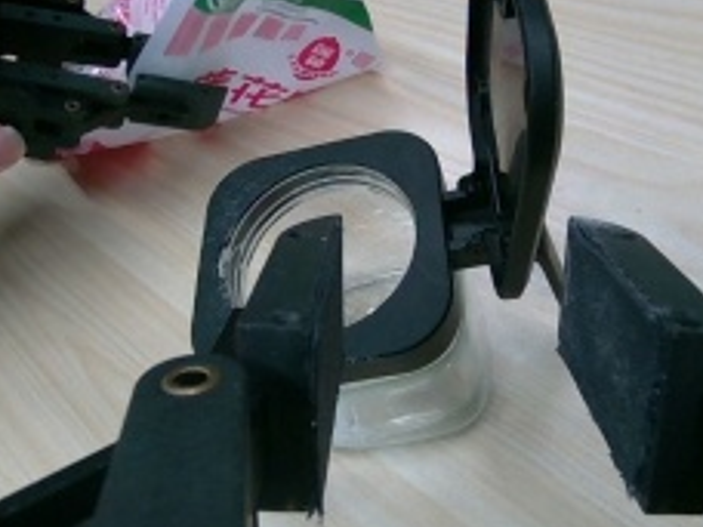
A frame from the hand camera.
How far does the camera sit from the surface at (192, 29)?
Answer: ~27.4 centimeters
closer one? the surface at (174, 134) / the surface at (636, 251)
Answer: the surface at (636, 251)
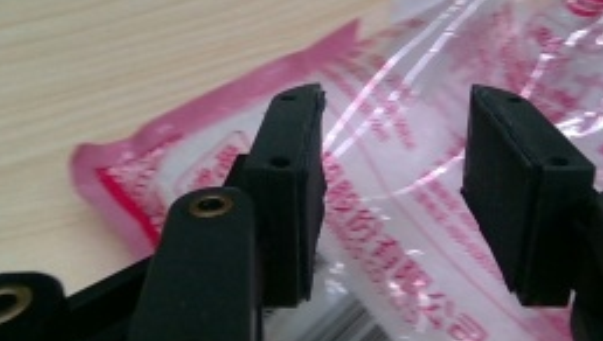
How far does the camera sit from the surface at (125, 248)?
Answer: ~16.7 centimeters
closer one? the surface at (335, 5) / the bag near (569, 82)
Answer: the bag near (569, 82)
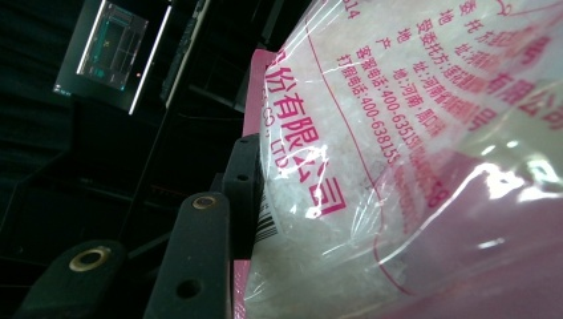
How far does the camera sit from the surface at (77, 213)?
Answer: ~135.1 centimeters
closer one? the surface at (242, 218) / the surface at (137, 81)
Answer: the surface at (242, 218)
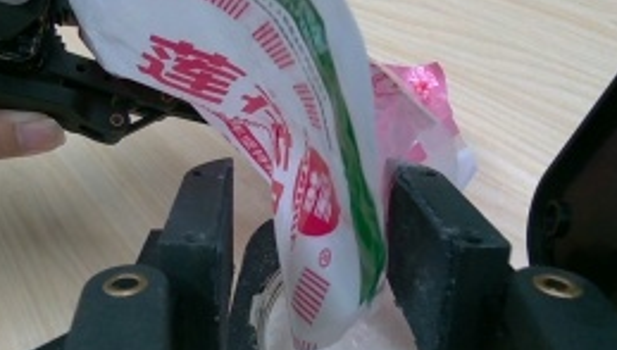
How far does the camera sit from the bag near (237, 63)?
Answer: ~11.7 centimeters
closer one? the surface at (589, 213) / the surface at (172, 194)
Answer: the surface at (589, 213)
